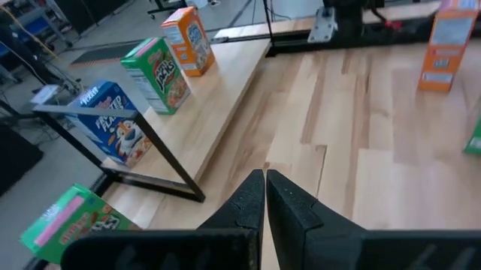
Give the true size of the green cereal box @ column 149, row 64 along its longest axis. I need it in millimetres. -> 125 mm
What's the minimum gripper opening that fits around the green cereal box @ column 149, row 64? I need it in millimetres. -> 81 mm
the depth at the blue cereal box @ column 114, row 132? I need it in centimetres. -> 35.3 cm
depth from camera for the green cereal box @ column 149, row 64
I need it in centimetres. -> 39.9 cm
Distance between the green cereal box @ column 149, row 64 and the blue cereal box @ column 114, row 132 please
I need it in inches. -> 5.0 in
